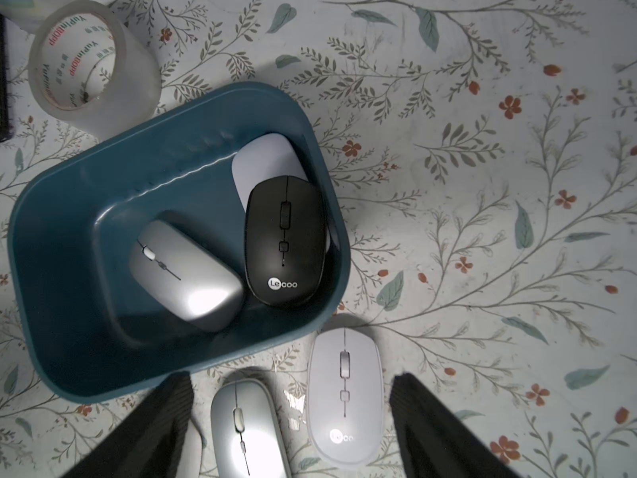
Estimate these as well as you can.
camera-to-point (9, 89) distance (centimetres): 25.8
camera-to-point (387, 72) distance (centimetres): 23.6
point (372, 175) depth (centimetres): 23.5
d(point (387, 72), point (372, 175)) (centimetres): 8.5
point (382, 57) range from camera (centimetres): 23.7
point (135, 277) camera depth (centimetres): 21.9
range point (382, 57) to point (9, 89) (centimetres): 39.1
